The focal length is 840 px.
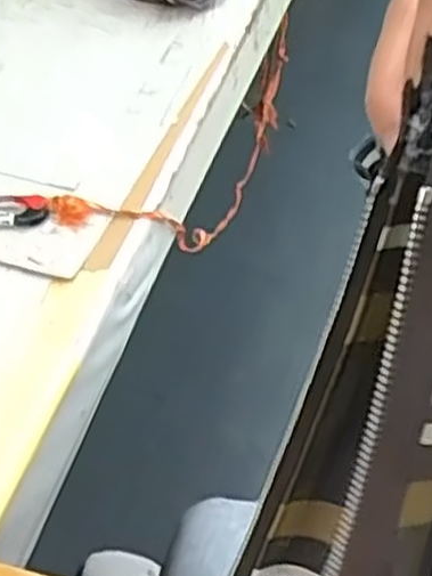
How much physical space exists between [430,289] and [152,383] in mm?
1049

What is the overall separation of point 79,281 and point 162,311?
2.541ft

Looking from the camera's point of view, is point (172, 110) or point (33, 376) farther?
point (172, 110)

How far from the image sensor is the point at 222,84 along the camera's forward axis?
57.3cm

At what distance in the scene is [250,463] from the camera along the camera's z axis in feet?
4.040

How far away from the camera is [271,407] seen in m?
1.254

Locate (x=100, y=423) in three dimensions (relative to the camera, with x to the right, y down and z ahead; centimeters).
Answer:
(-15.7, 18.7, 118.6)

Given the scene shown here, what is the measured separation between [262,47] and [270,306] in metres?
0.645

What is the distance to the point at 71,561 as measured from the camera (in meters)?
1.101

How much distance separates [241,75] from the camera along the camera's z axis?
0.598 m

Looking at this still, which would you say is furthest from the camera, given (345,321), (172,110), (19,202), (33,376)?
(172,110)

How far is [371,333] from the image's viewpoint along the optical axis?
0.202 m

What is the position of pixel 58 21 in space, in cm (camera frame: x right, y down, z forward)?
(-11.3, -19.4, 61.0)

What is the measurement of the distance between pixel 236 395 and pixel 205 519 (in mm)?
599

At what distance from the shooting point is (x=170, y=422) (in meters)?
1.218

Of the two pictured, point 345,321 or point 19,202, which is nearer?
point 345,321

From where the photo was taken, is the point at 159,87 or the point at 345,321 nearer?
the point at 345,321

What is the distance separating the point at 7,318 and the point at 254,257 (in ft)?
2.727

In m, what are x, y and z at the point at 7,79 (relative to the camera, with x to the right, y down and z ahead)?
(-0.134, -0.135, 0.549)

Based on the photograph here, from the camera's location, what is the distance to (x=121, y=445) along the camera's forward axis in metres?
1.189

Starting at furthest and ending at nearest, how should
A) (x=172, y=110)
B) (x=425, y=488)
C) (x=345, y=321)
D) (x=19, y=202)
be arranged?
1. (x=172, y=110)
2. (x=19, y=202)
3. (x=425, y=488)
4. (x=345, y=321)

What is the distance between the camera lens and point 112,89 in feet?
1.811

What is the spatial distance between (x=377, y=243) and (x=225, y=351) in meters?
1.066
